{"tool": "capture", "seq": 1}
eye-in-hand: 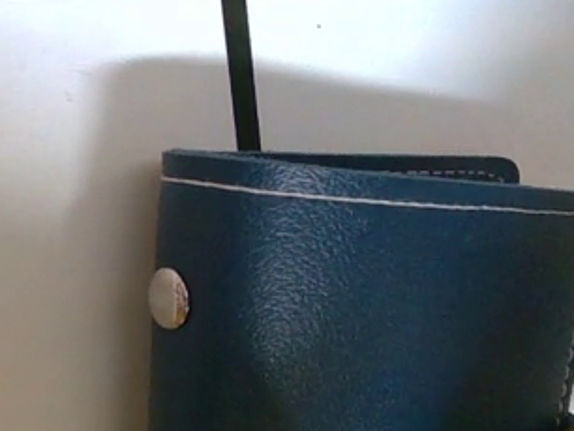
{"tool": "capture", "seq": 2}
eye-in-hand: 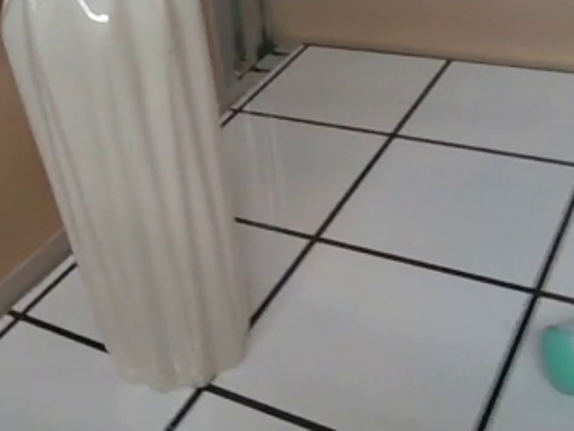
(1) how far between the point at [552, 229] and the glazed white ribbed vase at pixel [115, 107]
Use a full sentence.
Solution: The point at [552, 229] and the glazed white ribbed vase at pixel [115, 107] are 8.6 inches apart.
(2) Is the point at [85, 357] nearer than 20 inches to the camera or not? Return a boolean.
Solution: True
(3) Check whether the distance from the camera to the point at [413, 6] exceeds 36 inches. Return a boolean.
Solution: False
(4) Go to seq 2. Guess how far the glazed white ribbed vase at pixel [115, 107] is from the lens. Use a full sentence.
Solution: The camera depth at the glazed white ribbed vase at pixel [115, 107] is 8.2 inches.
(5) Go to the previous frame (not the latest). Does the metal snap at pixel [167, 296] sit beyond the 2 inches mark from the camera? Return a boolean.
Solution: True
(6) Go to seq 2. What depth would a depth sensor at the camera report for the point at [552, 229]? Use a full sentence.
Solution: The point at [552, 229] appears at a camera distance of 13.7 inches.
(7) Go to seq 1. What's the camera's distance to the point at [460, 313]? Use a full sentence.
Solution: The distance between the lens and the point at [460, 313] is 3.9 inches.
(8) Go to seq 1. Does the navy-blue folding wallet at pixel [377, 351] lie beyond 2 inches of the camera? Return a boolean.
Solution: True
